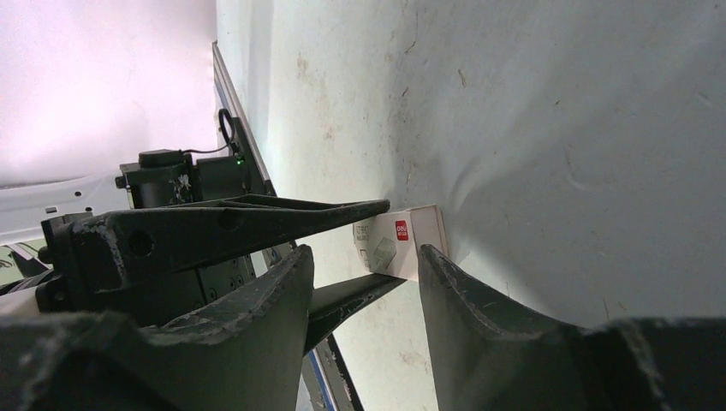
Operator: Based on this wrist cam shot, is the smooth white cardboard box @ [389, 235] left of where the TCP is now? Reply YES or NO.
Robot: NO
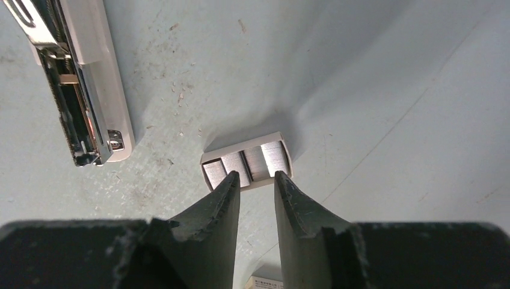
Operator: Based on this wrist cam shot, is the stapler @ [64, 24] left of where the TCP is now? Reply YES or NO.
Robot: YES
